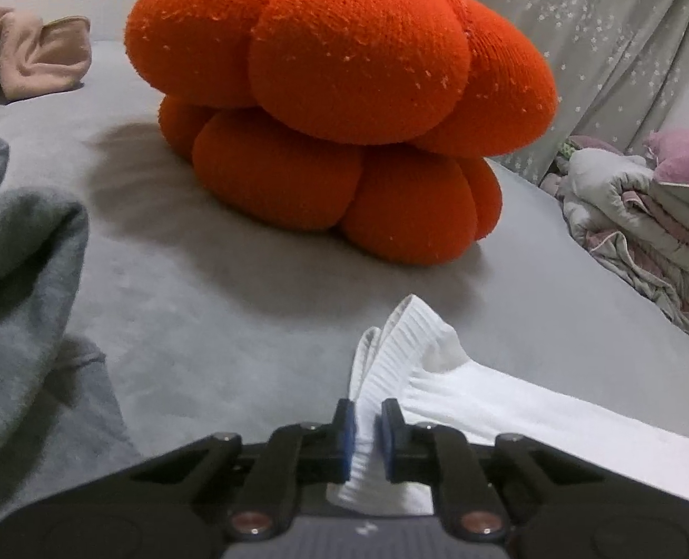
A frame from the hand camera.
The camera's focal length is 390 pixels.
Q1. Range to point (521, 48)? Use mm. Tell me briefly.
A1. Around 203 millimetres.

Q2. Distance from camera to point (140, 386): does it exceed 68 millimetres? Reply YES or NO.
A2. YES

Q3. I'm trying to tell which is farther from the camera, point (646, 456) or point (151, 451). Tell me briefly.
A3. Farther: point (646, 456)

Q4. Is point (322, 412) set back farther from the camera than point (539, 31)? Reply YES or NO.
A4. NO

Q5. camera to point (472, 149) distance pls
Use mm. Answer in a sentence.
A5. Its depth is about 249 millimetres.

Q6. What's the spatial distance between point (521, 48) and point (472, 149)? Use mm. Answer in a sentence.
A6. The distance is about 80 millimetres.

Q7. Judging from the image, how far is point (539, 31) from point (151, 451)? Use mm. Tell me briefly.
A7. Approximately 2478 millimetres.

